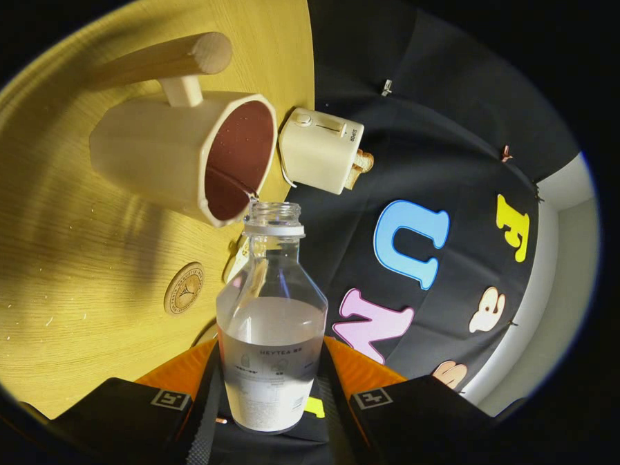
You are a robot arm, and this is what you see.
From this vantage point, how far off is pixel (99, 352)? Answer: 4.4 inches.
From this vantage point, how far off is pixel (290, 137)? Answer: 16.0 inches.
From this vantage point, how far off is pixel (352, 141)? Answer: 15.9 inches.
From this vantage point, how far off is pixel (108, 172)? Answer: 3.7 inches.
